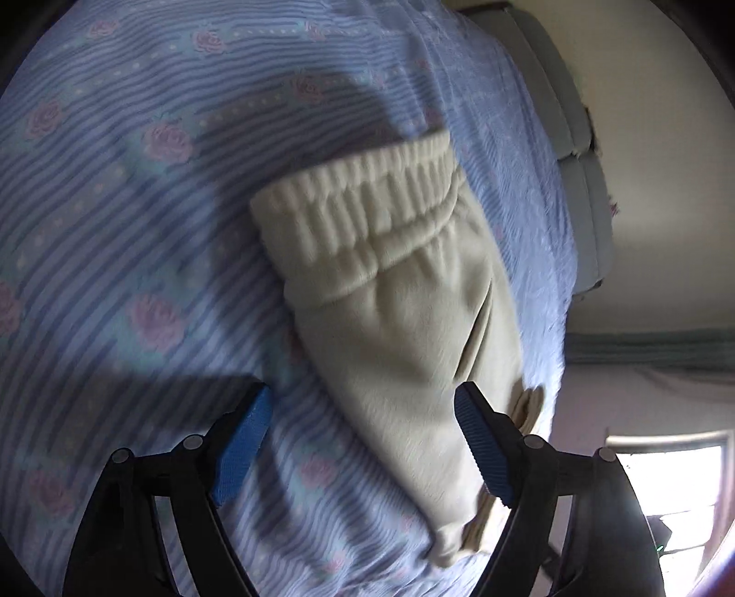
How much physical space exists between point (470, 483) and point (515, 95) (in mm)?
1135

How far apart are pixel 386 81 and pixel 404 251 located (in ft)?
0.518

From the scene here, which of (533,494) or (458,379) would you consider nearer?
(533,494)

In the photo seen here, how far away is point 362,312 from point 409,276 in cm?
2.5

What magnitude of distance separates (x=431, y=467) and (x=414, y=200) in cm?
14.0

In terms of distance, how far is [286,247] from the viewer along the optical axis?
91mm

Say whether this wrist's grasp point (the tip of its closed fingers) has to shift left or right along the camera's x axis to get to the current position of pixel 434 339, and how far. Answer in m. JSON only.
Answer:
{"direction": "right", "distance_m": 0.030}

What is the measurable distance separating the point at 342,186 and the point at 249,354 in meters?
0.068

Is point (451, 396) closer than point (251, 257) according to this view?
No

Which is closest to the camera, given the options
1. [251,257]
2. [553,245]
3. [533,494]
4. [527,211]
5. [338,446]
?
[533,494]

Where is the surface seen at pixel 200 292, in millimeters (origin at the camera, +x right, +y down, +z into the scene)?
(-54, -6, 82)

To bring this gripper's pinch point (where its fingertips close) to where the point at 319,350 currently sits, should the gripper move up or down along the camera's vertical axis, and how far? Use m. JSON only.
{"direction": "up", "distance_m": 0.021}

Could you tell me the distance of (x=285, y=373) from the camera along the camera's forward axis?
10.4 cm

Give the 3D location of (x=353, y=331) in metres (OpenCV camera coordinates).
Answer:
(-0.003, 0.007, 0.100)

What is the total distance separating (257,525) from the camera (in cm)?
8.8

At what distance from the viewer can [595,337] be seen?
174.9 centimetres

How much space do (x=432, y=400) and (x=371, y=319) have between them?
0.053m

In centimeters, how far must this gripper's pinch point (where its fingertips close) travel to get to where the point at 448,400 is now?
4.3

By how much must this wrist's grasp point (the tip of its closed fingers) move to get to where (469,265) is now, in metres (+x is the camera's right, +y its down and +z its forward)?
(0.059, -0.061, 0.018)

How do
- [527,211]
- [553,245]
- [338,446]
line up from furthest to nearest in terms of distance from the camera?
1. [553,245]
2. [527,211]
3. [338,446]

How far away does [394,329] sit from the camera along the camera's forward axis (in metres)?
0.107

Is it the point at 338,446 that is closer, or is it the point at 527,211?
the point at 338,446

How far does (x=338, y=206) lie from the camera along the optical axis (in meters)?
0.093

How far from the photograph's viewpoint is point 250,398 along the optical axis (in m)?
0.087

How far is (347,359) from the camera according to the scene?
10.3cm

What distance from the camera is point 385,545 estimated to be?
0.472ft

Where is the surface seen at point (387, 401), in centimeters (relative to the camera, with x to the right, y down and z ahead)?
(1.0, 3.7, 11.3)
